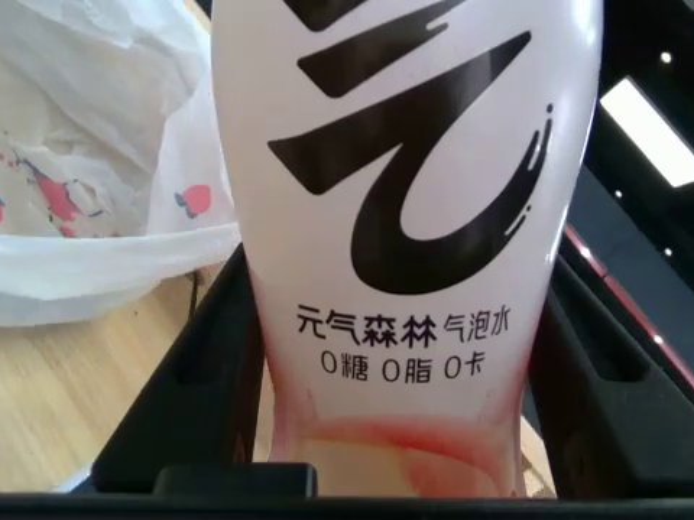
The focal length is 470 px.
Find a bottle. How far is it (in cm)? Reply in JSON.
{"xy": [411, 217], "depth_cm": 6.9}
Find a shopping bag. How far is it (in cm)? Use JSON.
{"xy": [26, 159], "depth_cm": 36.6}
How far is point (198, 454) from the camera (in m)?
0.066
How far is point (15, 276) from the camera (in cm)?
20.4
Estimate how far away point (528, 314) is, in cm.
8.5
